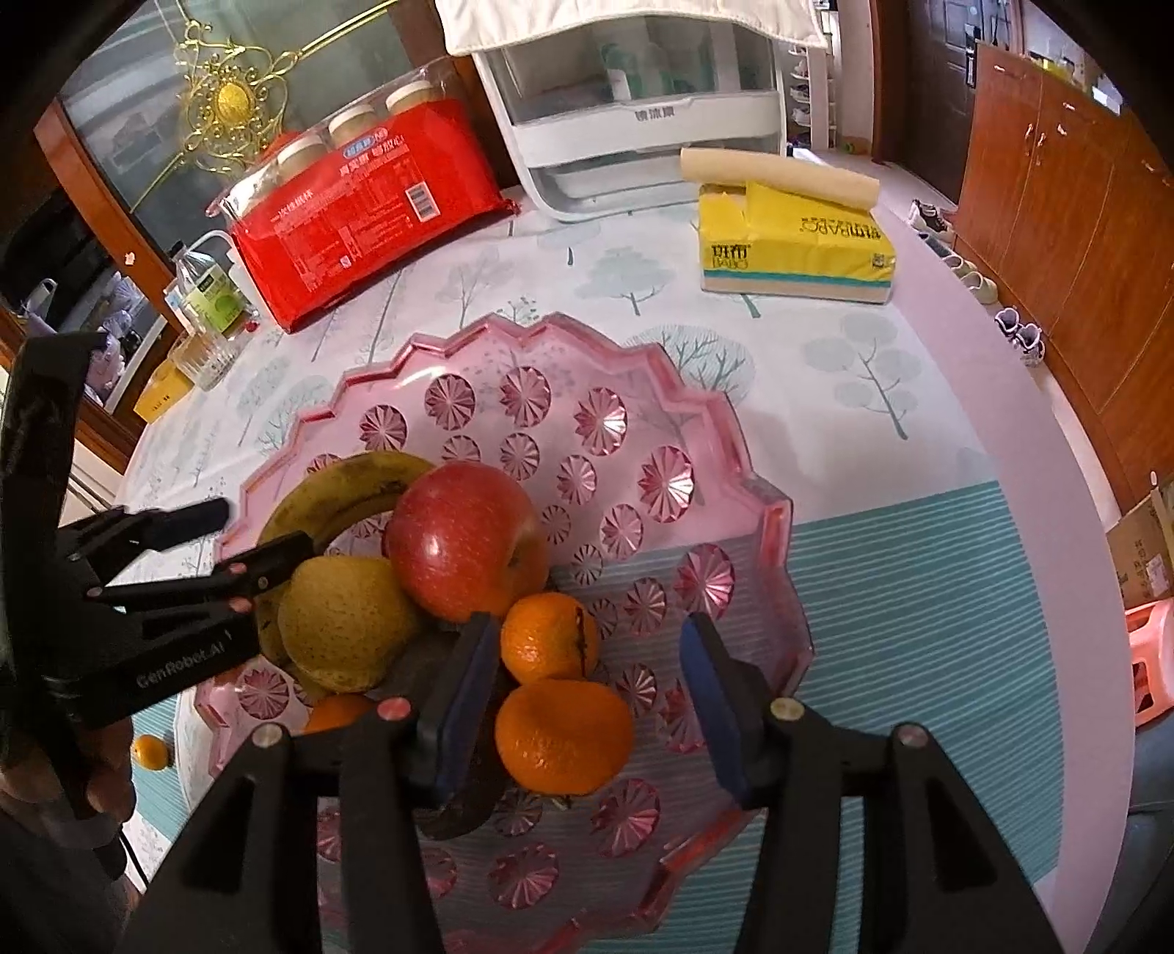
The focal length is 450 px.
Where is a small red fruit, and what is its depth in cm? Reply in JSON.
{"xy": [462, 538], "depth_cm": 15.6}
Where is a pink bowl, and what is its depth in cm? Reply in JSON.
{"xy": [646, 492], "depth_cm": 18.0}
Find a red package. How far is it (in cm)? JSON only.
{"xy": [413, 177], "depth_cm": 33.6}
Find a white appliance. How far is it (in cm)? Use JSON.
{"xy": [596, 120], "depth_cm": 25.8}
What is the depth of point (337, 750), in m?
0.067
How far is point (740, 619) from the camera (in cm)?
13.0
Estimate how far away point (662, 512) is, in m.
0.173
